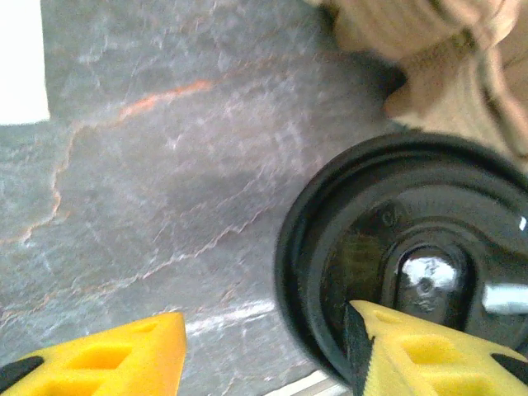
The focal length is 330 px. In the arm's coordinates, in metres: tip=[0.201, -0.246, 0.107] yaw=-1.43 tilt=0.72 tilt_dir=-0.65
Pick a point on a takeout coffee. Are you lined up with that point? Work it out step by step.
Takeout coffee: at (363, 247)
Spot straight below the gripper: (172, 269)
Gap right in the picture ≈ 0.033 m
Gap up in the picture ≈ 0.019 m
Picture right, in the arm's axes = (cos(yaw), sin(yaw)) = (cos(-1.43), sin(-1.43)) = (0.140, -0.990)
Picture up, in the arm's axes = (-sin(yaw), cos(yaw)) = (0.990, 0.140)
Move = gap right × picture right + gap up × picture up = 0.033 × (0.140, -0.990) + 0.019 × (0.990, 0.140) = (0.023, -0.030) m
Goal = tip + move = (0.201, -0.246) + (0.023, -0.030) = (0.224, -0.276) m
Length of the move = √(0.023² + (-0.030)²) = 0.038 m
Lined up (within 0.02 m)? 0.038 ≥ 0.02, so no
